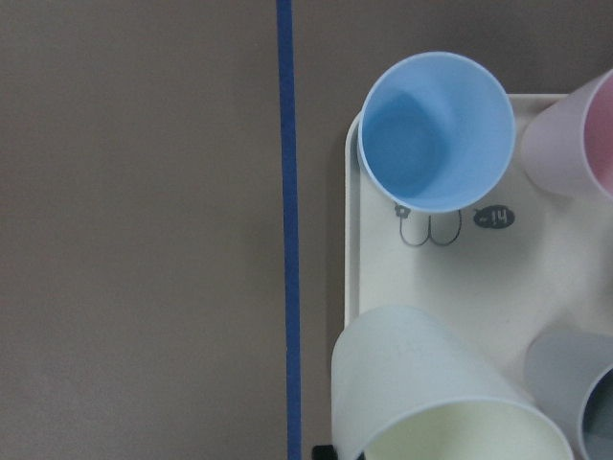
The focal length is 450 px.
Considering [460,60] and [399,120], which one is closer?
[460,60]

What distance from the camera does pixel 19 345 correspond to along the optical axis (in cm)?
30.5

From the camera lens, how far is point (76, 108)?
29.3 centimetres

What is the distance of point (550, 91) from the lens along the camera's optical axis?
0.988 feet

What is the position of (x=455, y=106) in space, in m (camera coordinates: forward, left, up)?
(0.255, -0.085, 0.072)

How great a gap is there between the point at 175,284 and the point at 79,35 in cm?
17.4

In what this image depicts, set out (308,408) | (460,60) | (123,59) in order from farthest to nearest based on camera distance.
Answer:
(308,408)
(123,59)
(460,60)

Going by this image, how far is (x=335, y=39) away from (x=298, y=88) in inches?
1.58

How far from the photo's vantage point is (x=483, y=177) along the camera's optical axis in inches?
9.22

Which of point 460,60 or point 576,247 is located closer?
point 460,60

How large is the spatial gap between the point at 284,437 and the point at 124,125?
24.1 cm

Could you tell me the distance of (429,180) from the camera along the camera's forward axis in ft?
0.947

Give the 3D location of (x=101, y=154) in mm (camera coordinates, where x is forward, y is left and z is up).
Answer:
(296, 137, 52)

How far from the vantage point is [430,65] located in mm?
226

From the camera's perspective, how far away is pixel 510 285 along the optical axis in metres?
0.308

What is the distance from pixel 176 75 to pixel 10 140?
0.390ft

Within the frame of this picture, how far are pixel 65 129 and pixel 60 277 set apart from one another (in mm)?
99

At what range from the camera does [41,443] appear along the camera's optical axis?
0.311 metres

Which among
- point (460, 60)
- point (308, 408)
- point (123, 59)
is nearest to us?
point (460, 60)

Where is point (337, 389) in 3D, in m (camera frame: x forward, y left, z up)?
(0.178, -0.012, -0.063)

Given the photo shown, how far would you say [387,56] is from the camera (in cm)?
29.5

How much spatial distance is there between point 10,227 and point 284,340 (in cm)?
20.0
